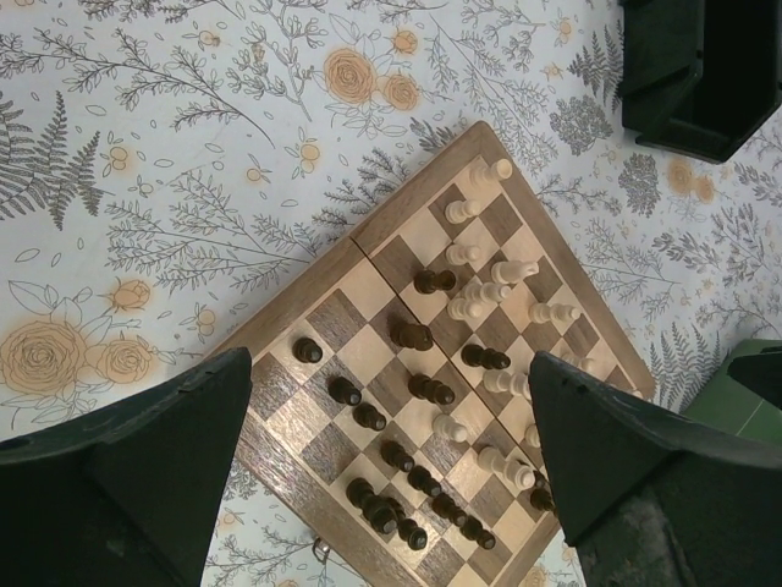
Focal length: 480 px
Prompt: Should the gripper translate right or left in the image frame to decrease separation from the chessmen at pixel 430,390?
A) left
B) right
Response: B)

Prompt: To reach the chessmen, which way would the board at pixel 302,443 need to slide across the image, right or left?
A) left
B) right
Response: B)

